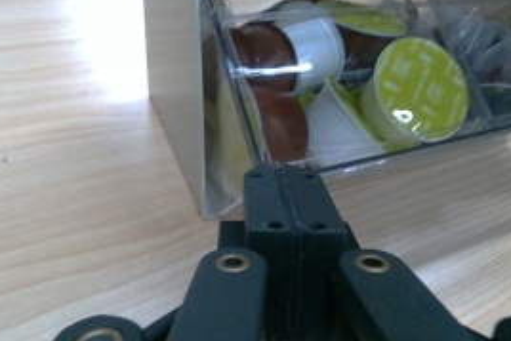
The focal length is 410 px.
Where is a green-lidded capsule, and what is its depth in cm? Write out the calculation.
Pixel: (418, 90)
Edges: (400, 40), (424, 142)
Apparent size = sqrt((424 - 400)^2 + (142 - 40)^2) = 105 px
Actual size ≈ 5.2 cm
Distance from the camera = focal length * actual size / apparent size = 410 * 5.2 / 105 = 20.3 cm
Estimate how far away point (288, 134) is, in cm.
18.4
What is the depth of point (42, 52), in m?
0.324
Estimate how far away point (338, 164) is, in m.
0.179
